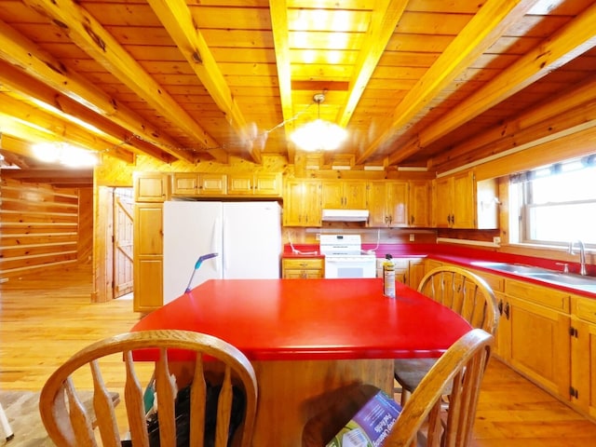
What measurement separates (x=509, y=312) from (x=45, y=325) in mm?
5059

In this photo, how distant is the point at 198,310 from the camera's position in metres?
1.16

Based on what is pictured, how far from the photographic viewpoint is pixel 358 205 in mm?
3791

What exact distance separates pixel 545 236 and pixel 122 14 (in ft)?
12.6

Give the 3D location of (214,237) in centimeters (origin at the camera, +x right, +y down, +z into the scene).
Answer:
(-104, 17, 317)

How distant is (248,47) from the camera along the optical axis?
1582 mm

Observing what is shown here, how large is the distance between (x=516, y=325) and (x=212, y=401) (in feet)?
7.99

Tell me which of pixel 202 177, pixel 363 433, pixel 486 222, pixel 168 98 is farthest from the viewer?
pixel 202 177

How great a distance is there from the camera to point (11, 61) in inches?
59.4

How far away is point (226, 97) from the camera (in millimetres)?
1999

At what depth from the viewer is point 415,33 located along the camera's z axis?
4.76ft

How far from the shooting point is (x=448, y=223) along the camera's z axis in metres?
3.47

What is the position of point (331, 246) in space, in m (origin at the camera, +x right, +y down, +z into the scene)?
(0.51, 0.34, 3.81)

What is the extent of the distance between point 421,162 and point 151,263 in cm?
434

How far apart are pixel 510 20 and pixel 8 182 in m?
8.63

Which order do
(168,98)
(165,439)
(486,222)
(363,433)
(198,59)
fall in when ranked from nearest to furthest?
(165,439), (363,433), (198,59), (168,98), (486,222)

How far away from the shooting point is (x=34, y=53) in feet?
5.04

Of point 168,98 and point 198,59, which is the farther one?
point 168,98

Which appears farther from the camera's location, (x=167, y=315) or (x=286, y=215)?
(x=286, y=215)

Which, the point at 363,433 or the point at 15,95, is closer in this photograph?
the point at 363,433

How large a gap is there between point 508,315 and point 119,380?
329 centimetres

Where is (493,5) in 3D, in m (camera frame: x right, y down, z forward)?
(0.93, -1.04, 1.21)

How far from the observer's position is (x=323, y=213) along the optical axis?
370 centimetres
